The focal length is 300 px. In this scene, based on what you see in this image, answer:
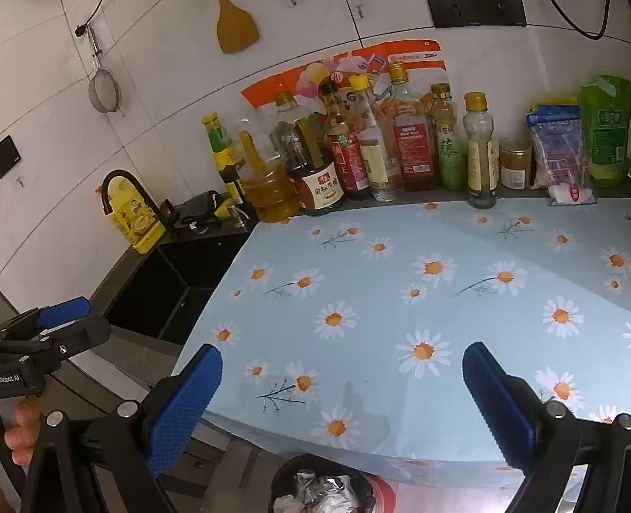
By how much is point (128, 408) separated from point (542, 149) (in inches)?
23.69

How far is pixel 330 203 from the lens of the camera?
59.7cm

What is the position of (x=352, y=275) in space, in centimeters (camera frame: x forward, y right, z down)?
(45.4, 5.7, 2.9)

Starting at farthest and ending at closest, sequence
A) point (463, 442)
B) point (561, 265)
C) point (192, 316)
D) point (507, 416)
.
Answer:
1. point (192, 316)
2. point (561, 265)
3. point (463, 442)
4. point (507, 416)

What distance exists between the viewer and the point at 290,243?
0.576m

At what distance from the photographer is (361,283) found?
437 millimetres

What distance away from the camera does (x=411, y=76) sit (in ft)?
1.412

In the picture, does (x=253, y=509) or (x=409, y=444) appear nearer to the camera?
(x=409, y=444)

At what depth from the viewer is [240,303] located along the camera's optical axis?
500 millimetres

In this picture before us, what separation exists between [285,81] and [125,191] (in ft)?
1.944

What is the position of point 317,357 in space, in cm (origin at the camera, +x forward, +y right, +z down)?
(36.8, 0.1, 12.9)

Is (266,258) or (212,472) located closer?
(266,258)

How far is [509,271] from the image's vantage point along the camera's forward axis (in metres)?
0.349

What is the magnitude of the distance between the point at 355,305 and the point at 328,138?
32.2 centimetres

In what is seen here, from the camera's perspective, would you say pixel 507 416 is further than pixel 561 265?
No

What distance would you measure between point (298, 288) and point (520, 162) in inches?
17.87

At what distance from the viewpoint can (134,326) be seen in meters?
0.744

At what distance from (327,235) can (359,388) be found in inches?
12.12

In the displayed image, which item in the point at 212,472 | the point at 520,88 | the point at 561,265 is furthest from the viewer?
the point at 212,472

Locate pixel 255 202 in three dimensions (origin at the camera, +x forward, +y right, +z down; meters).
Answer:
(0.647, -0.133, -0.119)

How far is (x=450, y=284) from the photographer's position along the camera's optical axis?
0.374 meters

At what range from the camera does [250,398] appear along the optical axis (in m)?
0.354

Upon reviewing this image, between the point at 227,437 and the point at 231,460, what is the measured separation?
11.5cm
